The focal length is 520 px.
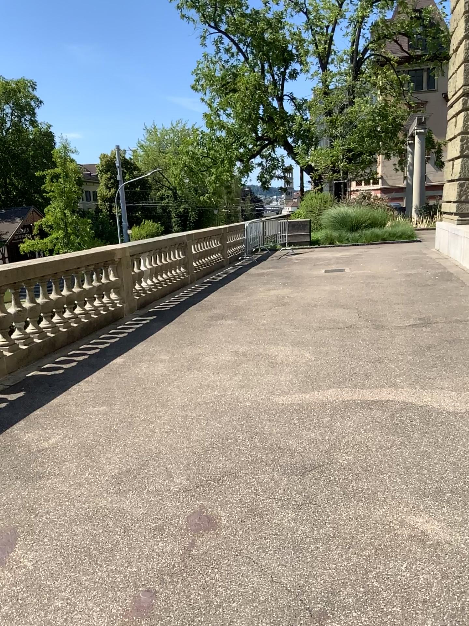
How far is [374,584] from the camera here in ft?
6.67

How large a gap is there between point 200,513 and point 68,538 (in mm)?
646

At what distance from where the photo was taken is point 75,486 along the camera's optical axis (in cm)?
301

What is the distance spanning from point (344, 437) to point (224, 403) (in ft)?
3.68

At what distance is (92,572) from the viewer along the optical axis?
225 cm

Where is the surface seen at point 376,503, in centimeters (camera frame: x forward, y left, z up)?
(257, -71, -98)

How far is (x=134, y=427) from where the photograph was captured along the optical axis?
3.80 metres

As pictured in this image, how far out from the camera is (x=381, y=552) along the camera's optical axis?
221 cm

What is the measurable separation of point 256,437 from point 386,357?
5.83ft

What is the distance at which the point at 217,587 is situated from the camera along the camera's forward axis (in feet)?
6.79

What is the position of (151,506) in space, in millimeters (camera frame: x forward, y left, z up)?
(2727, 430, -1048)

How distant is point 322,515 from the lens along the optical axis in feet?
8.25

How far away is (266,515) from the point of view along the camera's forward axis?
2.56m

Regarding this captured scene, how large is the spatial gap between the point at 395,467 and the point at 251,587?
47.0 inches

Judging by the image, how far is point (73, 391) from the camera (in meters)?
4.81

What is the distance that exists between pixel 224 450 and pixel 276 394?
97 cm

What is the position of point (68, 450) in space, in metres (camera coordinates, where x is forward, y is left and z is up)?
(3.50, 1.11, -0.97)
